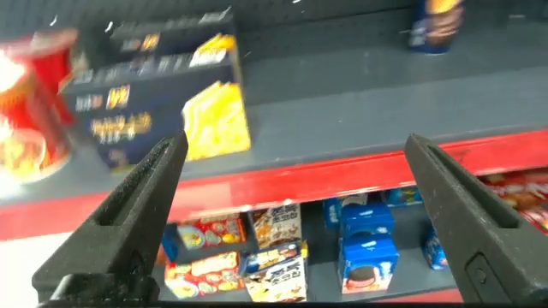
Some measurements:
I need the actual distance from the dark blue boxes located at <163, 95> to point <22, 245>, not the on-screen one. Roughly 10.3 in
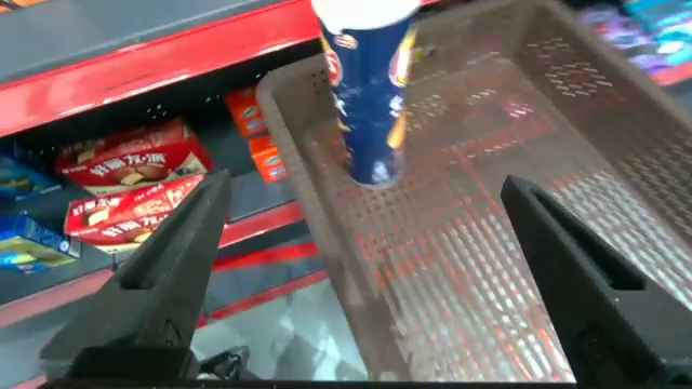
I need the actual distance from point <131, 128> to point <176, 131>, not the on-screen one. Roughly 3.4 in
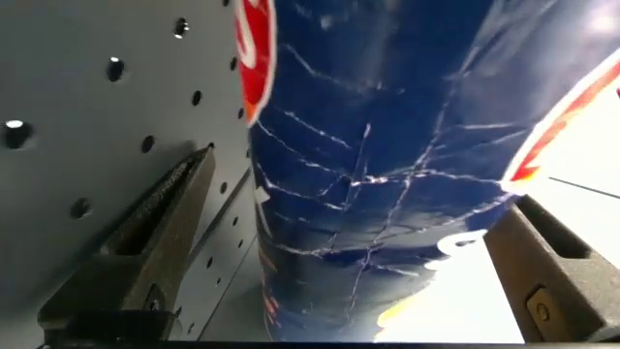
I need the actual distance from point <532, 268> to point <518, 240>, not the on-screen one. Roughly 0.3 in
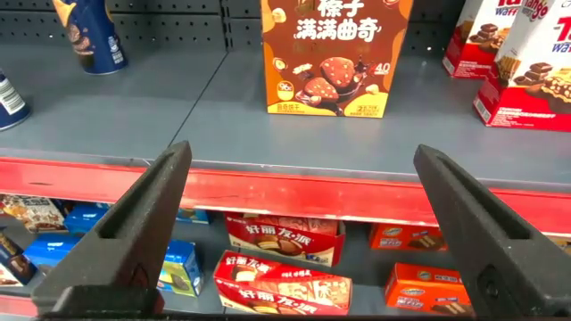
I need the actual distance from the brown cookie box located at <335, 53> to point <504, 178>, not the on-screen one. Roughly 7.7 in
